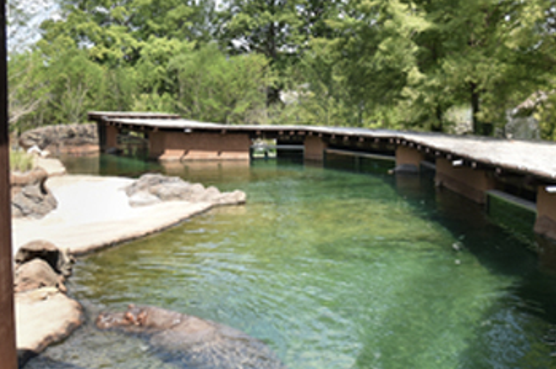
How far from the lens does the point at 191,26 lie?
46425 mm

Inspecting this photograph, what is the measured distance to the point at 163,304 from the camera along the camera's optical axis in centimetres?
904

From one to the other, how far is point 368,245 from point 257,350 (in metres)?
5.51

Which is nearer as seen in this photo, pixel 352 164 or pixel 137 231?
pixel 137 231

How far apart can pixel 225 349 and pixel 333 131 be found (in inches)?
726

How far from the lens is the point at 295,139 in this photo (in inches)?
1288

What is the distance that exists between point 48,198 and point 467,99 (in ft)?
48.0

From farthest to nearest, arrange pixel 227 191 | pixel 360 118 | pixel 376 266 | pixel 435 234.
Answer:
1. pixel 360 118
2. pixel 227 191
3. pixel 435 234
4. pixel 376 266

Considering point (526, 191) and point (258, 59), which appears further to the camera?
point (258, 59)

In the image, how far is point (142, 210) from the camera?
15226 mm

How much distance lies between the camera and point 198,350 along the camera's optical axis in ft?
24.1

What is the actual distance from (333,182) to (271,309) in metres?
13.0

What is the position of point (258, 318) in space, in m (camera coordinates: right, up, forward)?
(-0.24, -1.68, 8.58)

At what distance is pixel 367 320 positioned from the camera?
852 cm

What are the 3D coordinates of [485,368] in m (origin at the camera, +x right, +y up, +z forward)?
(2.16, -1.89, 7.01)

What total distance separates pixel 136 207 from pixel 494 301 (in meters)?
9.27

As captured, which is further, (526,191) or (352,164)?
(352,164)

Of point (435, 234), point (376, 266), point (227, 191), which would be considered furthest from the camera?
point (227, 191)

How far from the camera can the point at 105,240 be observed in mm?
12015

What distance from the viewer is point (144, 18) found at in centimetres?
4580

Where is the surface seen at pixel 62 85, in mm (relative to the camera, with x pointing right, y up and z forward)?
(-11918, 5598, 36612)

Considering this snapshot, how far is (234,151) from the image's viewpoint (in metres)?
28.2

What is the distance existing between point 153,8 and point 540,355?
4303 cm
